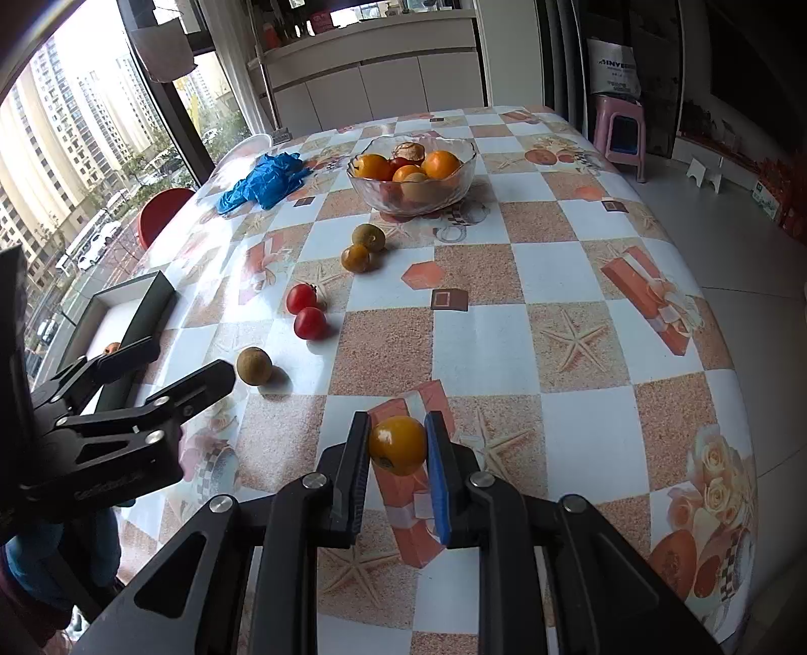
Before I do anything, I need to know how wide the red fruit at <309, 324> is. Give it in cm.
Roughly 2.2 cm.
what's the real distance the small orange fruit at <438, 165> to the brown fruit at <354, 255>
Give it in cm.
Roughly 11.0 cm.
